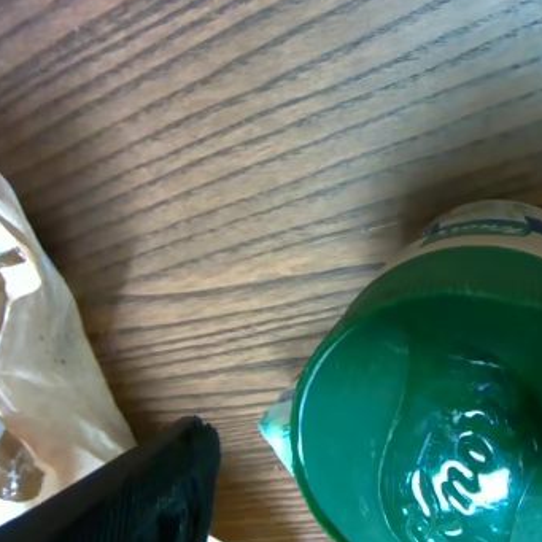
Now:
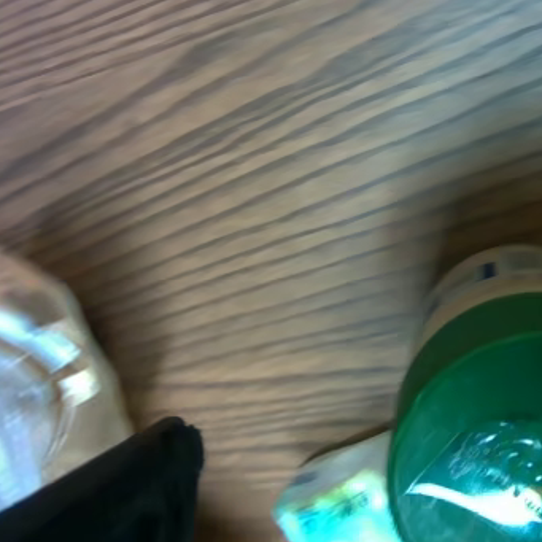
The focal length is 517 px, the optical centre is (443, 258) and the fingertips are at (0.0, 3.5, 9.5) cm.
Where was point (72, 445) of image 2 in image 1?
[21, 357]
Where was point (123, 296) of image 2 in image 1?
[80, 193]
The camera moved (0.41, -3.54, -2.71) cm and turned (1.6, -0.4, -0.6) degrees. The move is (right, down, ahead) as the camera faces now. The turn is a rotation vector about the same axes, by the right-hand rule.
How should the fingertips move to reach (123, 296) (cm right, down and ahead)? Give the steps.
Match in image 1: (80, 193)
Lens distortion: small
Without the rotation = (80, 193) rotated by (-1.6, 0.4, 0.6) degrees = (87, 204)
Parallax in y = 204 - 296 = -92 px
Pixels from centre = 204 - 258 = -54 px
Depth = (focal length · move down - pixels from centre · move ahead) / parallax = (517 · (-3.54) - (-54) · (-2.71)) / (-92) = (-1830.18 - 146.34) / (-92) = -1976.52 / (-92) = 21.5 cm
Right of the camera ≈ -13.5 cm
Down from the camera ≈ 1.6 cm
Offset = (right, down, depth) - fingertips = (-13.5, 1.6, 21.5) - (0.0, 3.5, 9.5) = (-13.5, -1.9, 12.0) cm
Is that point where the fingertips would close? no
